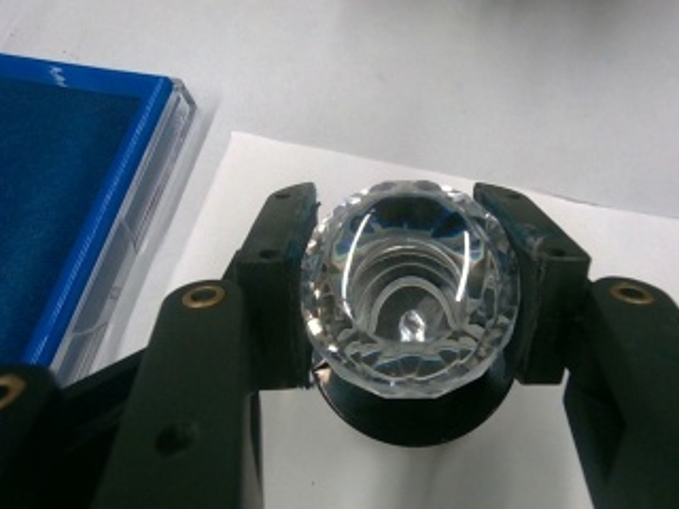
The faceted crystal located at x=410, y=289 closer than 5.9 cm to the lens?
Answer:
no
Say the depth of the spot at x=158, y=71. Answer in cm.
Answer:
roughly 17.4 cm
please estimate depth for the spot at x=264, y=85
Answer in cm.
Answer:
roughly 16.5 cm
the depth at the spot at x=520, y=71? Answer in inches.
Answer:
roughly 6.0 in
